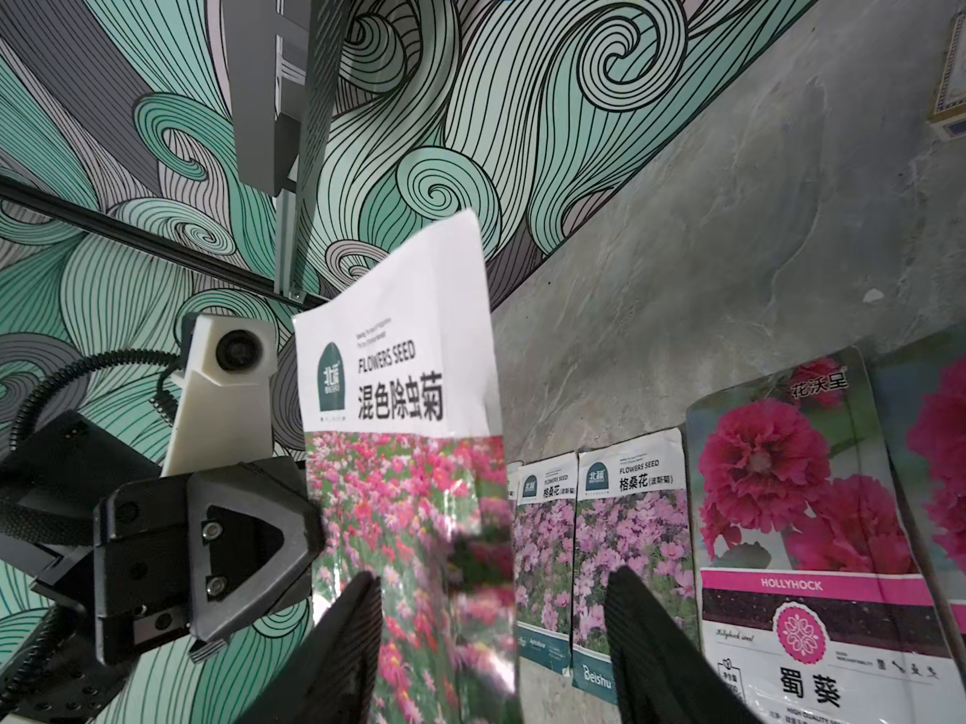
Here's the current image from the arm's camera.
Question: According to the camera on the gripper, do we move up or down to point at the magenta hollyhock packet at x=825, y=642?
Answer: down

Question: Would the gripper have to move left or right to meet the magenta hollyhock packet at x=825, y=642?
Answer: right

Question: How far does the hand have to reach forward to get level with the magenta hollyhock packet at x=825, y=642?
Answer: approximately 54 mm

